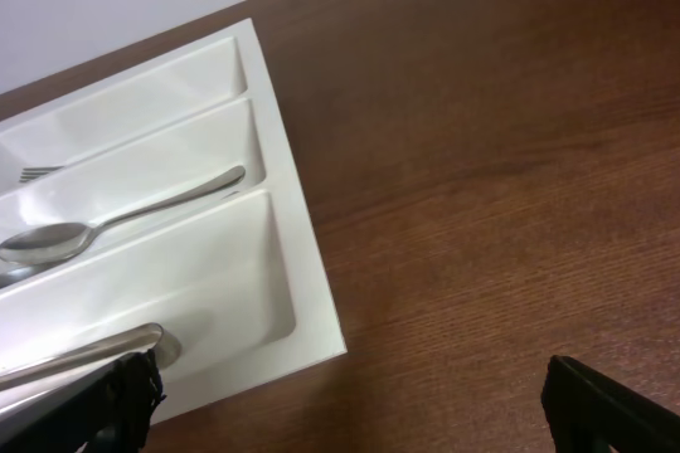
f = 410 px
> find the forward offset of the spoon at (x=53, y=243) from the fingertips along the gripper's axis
about 20.1 centimetres
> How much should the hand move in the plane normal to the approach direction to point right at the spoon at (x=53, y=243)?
left 22.3 centimetres and down 6.9 centimetres
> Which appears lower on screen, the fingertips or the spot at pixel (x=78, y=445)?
the spot at pixel (x=78, y=445)
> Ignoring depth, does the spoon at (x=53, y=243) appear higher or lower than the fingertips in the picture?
higher
